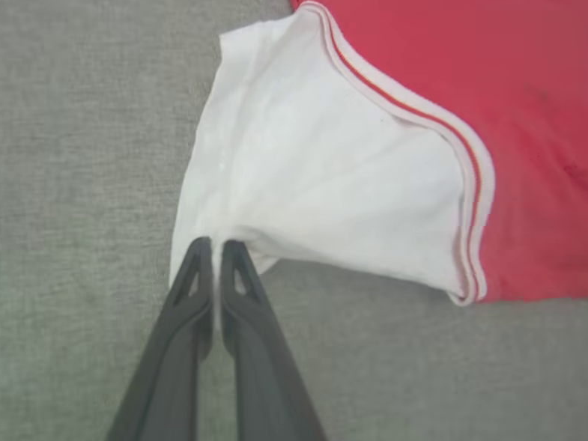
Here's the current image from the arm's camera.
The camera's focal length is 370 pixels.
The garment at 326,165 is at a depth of 14.4 centimetres.
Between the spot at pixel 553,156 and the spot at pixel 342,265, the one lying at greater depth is the spot at pixel 553,156.
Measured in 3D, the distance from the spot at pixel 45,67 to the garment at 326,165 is 13.2 centimetres.
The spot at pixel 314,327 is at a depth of 14.1 centimetres.
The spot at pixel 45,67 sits 14.7 centimetres from the camera.
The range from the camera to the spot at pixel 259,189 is 13.1 centimetres.
